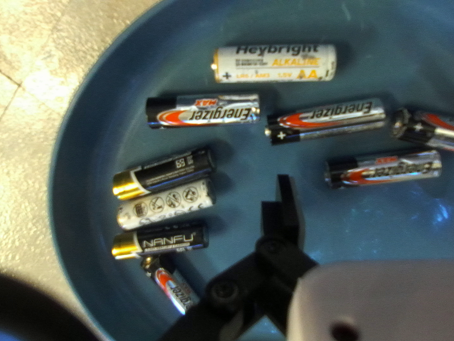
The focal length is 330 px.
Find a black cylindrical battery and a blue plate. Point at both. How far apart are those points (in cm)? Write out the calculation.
Black cylindrical battery: pixel (184, 167), depth ≈ 15.4 cm
Blue plate: pixel (441, 55), depth ≈ 14.1 cm
Gap in the image plane ≈ 12.1 cm
Depth gap = 15.4 − 14.1 = 1.3 cm
Straight-line distance = √(gap in the image plane² + depth gap²) = √(12.1² + 1.3²) = 12.2 cm
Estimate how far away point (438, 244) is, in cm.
18.4
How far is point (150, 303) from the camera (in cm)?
20.6
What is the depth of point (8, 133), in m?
0.166
